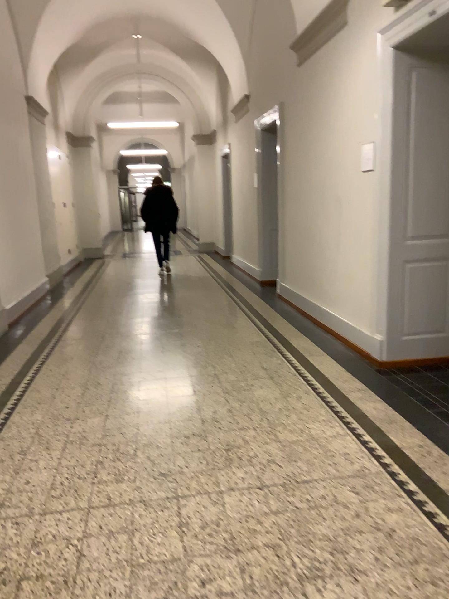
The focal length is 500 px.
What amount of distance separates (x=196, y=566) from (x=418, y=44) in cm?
346

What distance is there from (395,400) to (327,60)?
10.3 feet

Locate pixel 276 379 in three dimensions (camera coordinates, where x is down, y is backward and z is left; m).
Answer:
(0.65, -3.73, -0.39)

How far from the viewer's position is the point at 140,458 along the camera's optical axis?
8.68 ft

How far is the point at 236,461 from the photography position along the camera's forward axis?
2582 mm

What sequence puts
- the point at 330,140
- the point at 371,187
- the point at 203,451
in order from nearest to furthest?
the point at 203,451 < the point at 371,187 < the point at 330,140

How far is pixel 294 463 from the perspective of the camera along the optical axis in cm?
255

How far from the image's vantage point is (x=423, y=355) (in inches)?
153

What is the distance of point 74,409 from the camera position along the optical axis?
10.8 feet

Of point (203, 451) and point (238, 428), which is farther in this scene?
point (238, 428)

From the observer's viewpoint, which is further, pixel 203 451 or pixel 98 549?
pixel 203 451

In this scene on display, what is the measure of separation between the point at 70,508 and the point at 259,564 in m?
0.91

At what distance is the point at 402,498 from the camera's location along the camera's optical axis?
2.22 m

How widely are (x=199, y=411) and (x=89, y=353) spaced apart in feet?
5.38

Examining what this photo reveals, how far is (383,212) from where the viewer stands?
370 centimetres

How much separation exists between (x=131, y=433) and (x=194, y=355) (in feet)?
4.73

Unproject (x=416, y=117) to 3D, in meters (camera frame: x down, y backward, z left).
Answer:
(-1.28, -3.62, -1.40)

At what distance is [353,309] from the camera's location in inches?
176

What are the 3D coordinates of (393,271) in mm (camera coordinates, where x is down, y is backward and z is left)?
(-163, -3773, -1284)

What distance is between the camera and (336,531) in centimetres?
201

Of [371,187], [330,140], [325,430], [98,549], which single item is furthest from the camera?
[330,140]

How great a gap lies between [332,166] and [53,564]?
152 inches

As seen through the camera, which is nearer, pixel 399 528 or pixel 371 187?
pixel 399 528
